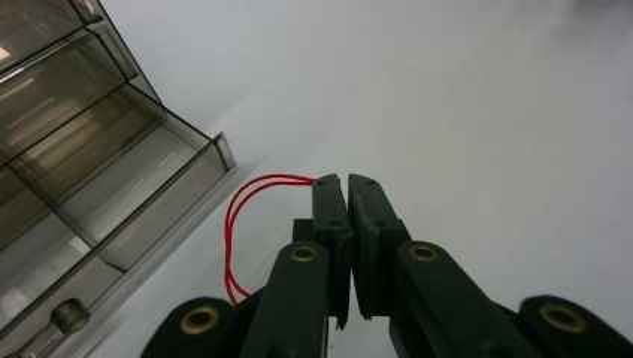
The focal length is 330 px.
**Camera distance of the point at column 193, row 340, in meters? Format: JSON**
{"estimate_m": 0.052}

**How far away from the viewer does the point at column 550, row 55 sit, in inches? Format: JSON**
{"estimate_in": 9.3}

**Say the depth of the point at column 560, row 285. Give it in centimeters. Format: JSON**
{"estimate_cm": 15.0}

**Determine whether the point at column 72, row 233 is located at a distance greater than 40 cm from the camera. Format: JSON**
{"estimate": false}

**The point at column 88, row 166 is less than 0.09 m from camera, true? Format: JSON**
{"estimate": false}

